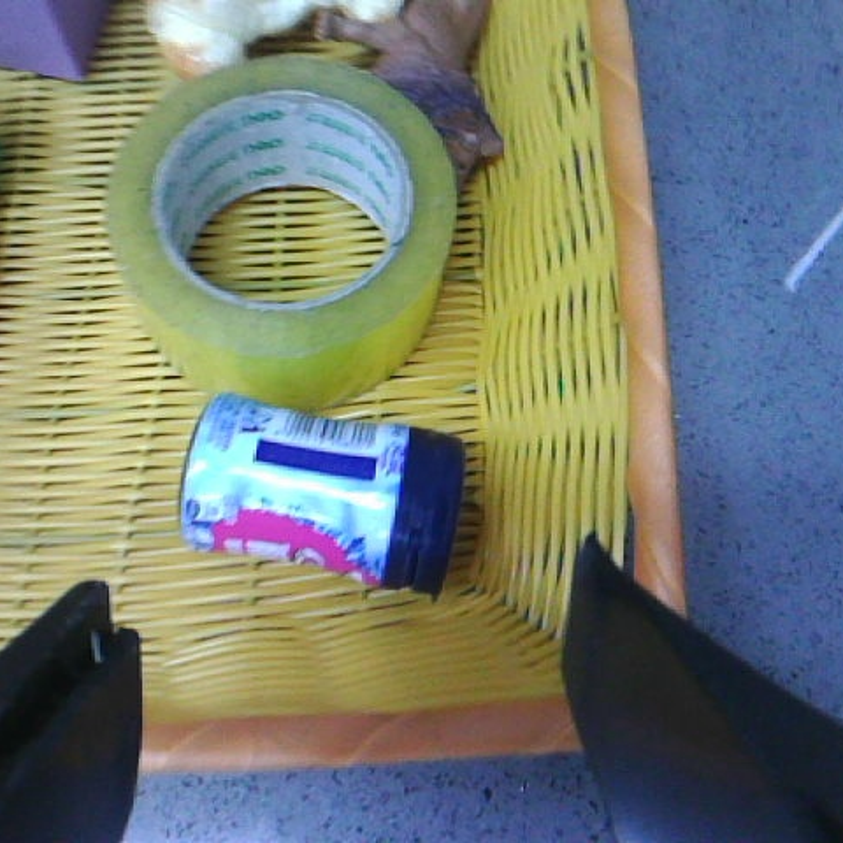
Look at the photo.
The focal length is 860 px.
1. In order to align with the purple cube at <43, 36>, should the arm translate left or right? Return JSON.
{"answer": "left"}
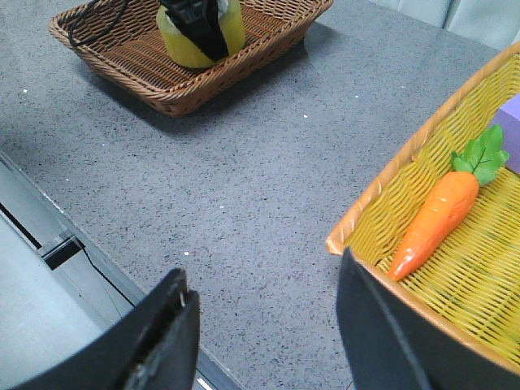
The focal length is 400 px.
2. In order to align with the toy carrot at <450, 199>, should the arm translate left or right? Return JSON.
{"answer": "right"}
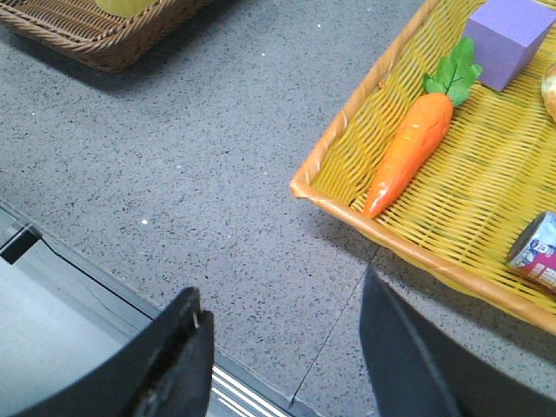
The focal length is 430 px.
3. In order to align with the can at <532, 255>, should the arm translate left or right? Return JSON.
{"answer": "right"}
